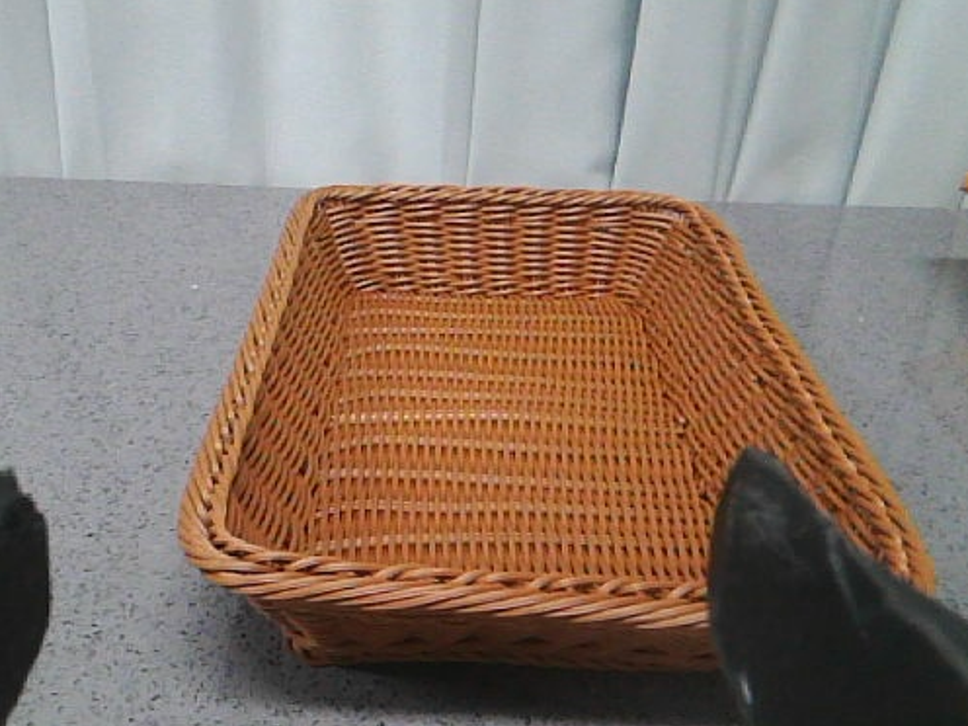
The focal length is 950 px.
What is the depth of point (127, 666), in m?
0.341
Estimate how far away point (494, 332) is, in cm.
54.3
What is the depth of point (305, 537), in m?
0.387
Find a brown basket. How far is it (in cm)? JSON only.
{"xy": [539, 424], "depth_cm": 46.2}
